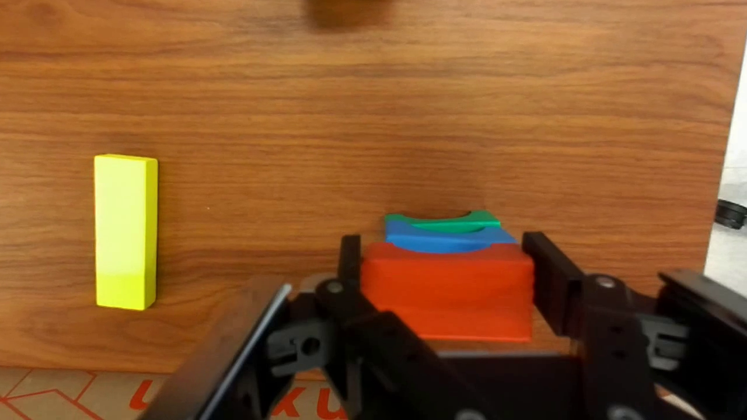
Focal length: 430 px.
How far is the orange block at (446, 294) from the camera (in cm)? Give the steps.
True size ≈ 3.1 cm
Opposite edges: (445, 339), (447, 253)
Apparent size = √((447 − 445)² + (339 − 253)²) = 86 px
Distance from the camera = focal length × true size ÷ apparent size = 430 × 3.1 ÷ 86 = 15.5 cm
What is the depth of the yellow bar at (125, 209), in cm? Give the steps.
True size ≈ 9.2 cm
Opposite edges: (124, 308), (126, 155)
Apparent size = √((126 − 124)² + (308 − 155)²) = 153 px
Distance from the camera = focal length × true size ÷ apparent size = 430 × 9.2 ÷ 153 = 25.9 cm
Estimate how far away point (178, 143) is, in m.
0.26
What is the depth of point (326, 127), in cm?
25.1
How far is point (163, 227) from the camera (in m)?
0.27
